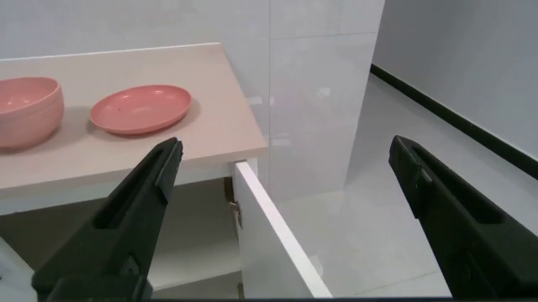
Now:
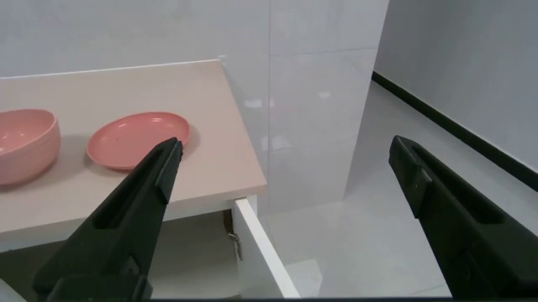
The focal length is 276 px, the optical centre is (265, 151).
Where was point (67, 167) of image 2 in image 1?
[70, 133]
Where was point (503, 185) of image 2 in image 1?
[503, 174]
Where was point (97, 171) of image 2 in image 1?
[100, 137]
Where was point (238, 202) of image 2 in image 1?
[238, 165]
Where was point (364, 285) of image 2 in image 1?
[365, 271]
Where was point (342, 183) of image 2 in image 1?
[342, 173]
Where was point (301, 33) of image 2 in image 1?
[301, 18]
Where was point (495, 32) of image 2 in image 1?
[494, 21]
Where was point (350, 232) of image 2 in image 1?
[350, 220]
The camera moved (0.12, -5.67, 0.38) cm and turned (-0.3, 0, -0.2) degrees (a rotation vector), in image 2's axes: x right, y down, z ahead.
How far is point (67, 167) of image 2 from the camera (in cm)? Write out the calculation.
Same point in image 1: (70, 133)
Lens distortion: small
Corrected for the turn = (70, 133) rotated by (0.3, 0, 0.2) degrees = (70, 131)
Shift in y = 131 - 167 = -36 px
Pixels from centre = 131 - 151 = -20 px
Depth = (focal length * move down - pixels from centre * move ahead) / shift = (276 * (-5.67) - (-20) * 0.38) / (-36) = (-1564.92 - (-7.6)) / (-36) = -1557.32 / (-36) = 43.3 cm
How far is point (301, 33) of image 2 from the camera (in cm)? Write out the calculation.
Same point in image 1: (301, 18)
Lens distortion: small
Corrected for the turn = (301, 18) rotated by (0.3, 0, 0.2) degrees = (302, 16)
Shift in y = 16 - 33 = -17 px
Pixels from centre = 16 - 151 = -135 px
Depth = (focal length * move down - pixels from centre * move ahead) / shift = (276 * (-5.67) - (-135) * 0.38) / (-17) = (-1564.92 - (-51.3)) / (-17) = -1513.62 / (-17) = 89.0 cm
